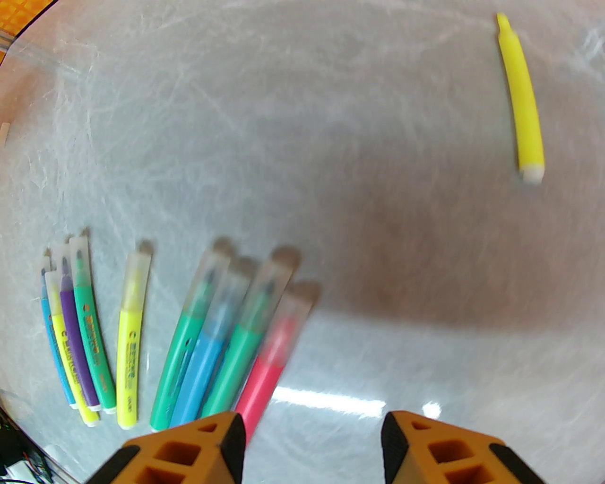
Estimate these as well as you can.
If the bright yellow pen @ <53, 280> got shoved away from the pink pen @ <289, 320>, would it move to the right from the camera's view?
no
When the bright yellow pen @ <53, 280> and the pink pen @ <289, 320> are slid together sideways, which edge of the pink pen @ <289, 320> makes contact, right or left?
left
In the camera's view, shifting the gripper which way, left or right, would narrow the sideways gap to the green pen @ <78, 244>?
left
